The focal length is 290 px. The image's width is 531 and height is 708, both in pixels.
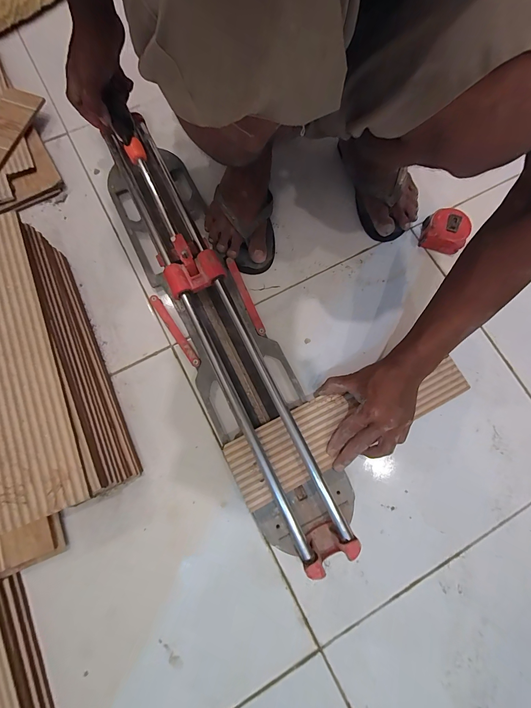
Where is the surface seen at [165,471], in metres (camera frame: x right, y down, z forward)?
(-0.156, 0.182, 0.451)

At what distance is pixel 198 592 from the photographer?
421 mm

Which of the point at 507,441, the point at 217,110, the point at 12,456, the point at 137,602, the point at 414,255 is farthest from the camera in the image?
the point at 414,255

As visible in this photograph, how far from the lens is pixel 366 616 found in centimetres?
41.8

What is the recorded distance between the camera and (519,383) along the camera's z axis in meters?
0.50

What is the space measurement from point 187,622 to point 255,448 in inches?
10.81

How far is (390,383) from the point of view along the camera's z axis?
38.5 centimetres

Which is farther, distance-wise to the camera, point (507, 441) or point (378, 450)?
point (507, 441)

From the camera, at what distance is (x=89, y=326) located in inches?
19.15

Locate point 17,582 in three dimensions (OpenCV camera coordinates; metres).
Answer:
(-0.344, 0.318, 0.404)

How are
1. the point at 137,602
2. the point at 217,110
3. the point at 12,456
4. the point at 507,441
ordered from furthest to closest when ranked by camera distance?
the point at 507,441 > the point at 137,602 > the point at 12,456 > the point at 217,110

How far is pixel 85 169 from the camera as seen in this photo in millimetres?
566

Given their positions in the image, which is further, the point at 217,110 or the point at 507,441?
the point at 507,441

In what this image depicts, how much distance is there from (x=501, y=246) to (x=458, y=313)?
0.08m

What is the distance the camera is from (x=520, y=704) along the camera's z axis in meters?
0.40

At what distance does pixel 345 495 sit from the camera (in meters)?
0.42

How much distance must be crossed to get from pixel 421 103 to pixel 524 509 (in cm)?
57.1

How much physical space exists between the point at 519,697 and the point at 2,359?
824mm

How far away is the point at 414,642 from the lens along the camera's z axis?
0.41 metres

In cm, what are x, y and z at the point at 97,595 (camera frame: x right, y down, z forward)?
(-23.9, 34.3, 41.2)

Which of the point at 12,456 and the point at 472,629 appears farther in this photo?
the point at 472,629

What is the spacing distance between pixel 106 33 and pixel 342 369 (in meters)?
0.57

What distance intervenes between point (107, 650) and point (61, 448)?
0.30 m
